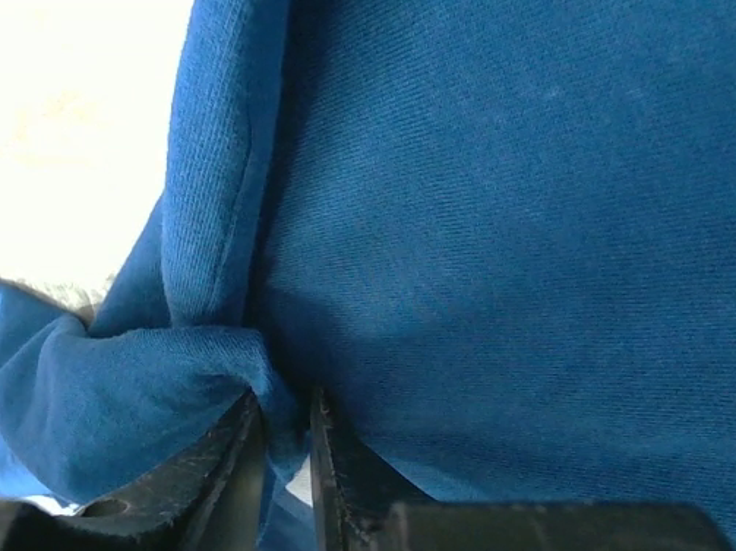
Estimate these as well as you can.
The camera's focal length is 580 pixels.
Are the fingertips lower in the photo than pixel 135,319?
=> Yes.
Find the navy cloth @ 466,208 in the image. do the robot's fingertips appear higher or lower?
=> In the image, the robot's fingertips appear lower than the navy cloth @ 466,208.
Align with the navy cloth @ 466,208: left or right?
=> For the navy cloth @ 466,208, it's right.
